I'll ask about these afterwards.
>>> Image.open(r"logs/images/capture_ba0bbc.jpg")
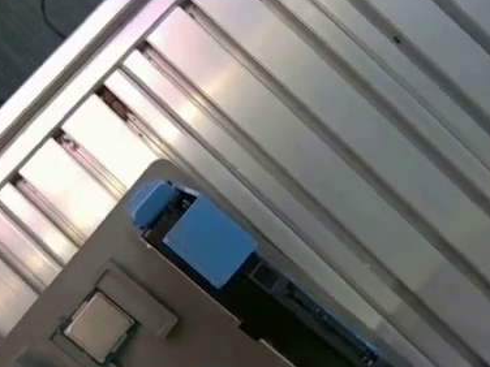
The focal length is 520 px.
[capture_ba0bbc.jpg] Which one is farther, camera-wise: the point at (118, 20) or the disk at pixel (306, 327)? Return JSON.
{"answer": "point at (118, 20)"}

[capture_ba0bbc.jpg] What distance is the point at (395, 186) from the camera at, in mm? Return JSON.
{"answer_mm": 352}

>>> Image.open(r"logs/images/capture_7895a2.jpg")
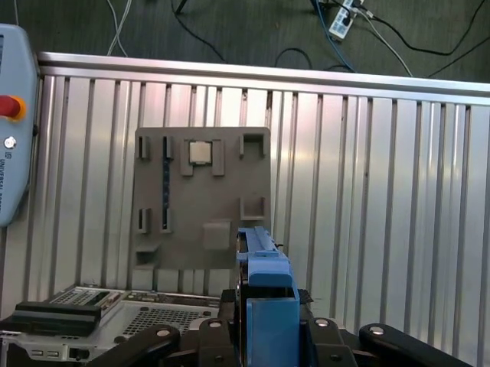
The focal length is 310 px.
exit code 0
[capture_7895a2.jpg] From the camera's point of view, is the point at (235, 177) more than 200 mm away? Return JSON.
{"answer": true}

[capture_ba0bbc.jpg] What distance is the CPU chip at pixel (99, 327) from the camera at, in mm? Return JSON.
{"answer_mm": 305}

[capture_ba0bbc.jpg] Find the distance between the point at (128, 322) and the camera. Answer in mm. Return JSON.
{"answer_mm": 310}

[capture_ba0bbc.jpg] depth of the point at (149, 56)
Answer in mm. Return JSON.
{"answer_mm": 340}

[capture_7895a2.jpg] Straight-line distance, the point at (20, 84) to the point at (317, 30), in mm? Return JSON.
{"answer_mm": 1230}

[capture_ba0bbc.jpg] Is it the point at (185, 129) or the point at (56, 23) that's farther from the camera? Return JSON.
{"answer": "point at (56, 23)"}

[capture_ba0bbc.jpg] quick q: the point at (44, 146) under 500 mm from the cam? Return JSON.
{"answer": true}

